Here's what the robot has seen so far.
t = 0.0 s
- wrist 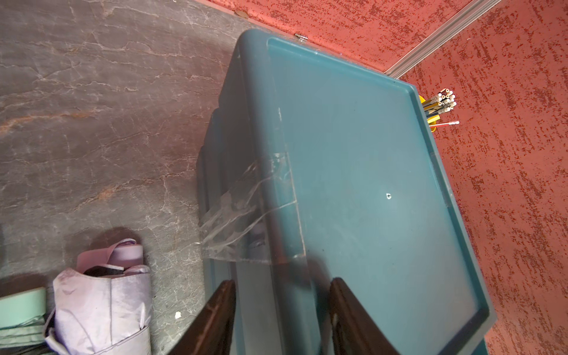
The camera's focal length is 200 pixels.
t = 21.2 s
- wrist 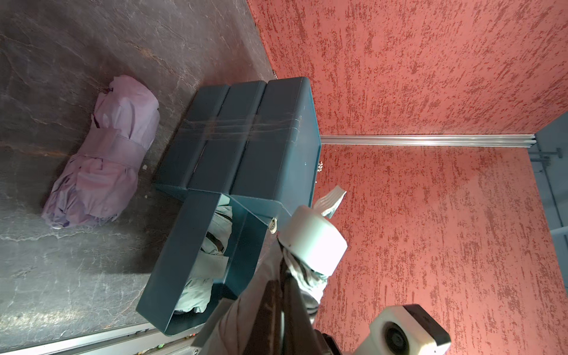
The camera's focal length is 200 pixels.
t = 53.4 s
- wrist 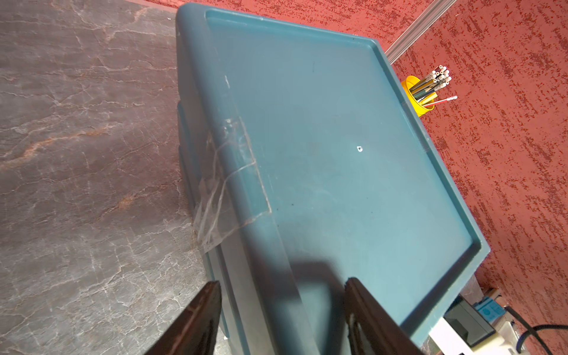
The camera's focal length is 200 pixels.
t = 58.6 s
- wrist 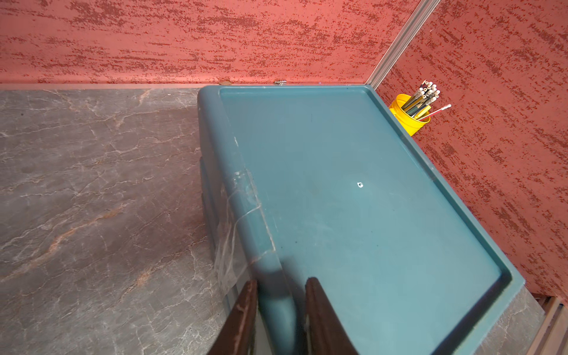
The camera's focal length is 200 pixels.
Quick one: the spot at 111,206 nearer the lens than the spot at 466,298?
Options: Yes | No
No
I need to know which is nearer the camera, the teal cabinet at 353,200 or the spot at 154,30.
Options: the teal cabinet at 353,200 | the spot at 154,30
the teal cabinet at 353,200
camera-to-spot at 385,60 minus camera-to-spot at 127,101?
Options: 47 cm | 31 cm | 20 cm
31 cm
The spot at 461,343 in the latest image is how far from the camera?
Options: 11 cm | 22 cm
11 cm
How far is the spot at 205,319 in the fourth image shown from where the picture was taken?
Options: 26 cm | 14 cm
26 cm
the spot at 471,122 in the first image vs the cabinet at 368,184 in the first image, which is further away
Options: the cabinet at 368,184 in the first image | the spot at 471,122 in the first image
the spot at 471,122 in the first image
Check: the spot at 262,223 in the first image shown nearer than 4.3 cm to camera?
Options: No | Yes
No
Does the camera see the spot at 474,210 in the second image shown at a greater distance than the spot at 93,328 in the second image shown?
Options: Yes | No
Yes
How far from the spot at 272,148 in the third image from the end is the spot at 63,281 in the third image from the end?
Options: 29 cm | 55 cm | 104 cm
29 cm
